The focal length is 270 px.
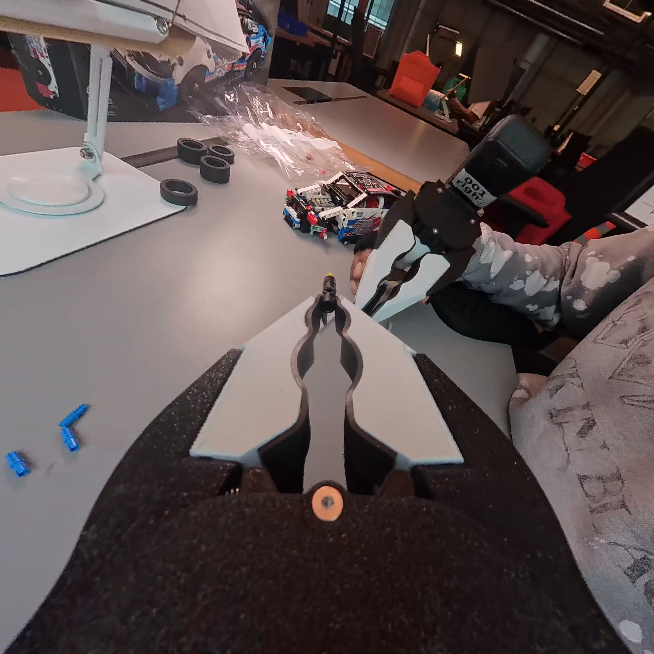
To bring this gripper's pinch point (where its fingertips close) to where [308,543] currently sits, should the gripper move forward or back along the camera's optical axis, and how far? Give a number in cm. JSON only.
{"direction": "back", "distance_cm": 10.6}

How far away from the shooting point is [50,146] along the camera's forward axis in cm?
34.8

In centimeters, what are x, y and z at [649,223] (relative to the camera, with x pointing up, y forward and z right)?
(19.7, 52.2, 61.3)

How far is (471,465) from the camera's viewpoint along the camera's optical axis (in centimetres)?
6.2

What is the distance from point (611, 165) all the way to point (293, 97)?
1131 mm

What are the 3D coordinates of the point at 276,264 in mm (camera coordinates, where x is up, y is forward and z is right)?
(78, 343, -63)

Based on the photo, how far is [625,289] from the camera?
1.046ft

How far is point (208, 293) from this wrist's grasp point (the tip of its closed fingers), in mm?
174

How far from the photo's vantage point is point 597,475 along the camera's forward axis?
20.5cm

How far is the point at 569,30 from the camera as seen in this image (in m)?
4.077

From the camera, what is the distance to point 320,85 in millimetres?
1147

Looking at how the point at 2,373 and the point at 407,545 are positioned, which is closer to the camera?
the point at 407,545

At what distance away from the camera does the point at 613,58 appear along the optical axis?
156.58 inches

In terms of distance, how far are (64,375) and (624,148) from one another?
1.608 m

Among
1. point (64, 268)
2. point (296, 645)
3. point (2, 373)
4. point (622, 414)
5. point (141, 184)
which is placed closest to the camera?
point (296, 645)

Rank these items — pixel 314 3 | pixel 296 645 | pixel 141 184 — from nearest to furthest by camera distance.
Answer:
1. pixel 296 645
2. pixel 141 184
3. pixel 314 3

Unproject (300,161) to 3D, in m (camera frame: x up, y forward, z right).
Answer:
(0.312, 0.517, -0.049)

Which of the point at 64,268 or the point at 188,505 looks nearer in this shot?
the point at 188,505

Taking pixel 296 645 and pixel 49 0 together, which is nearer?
pixel 296 645

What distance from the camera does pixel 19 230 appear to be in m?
0.249

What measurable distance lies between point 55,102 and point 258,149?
29.0 centimetres

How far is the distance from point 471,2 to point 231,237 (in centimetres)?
692.1

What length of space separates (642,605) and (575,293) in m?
0.315

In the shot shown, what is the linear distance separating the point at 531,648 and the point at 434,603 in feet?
0.041

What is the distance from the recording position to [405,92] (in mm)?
2267

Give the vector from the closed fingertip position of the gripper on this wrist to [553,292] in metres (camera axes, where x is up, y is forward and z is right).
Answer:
(0.033, 0.227, 0.314)

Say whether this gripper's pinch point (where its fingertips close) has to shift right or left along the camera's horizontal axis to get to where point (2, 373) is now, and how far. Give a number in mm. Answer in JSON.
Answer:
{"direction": "left", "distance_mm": 211}
